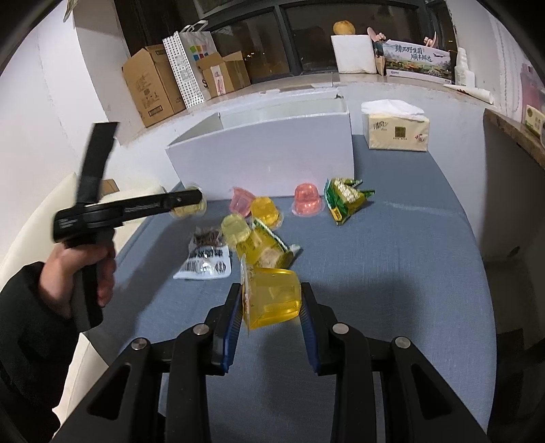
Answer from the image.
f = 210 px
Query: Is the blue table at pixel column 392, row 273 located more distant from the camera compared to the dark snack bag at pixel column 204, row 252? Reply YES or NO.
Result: NO
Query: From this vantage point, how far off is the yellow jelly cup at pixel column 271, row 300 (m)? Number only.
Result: 0.101
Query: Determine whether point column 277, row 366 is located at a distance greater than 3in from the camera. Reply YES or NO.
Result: YES
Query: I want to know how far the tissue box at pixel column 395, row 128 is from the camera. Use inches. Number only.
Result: 12.2
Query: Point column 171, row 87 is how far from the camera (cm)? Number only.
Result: 69.2
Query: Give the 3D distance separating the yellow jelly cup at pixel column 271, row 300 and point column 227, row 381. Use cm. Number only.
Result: 11.5
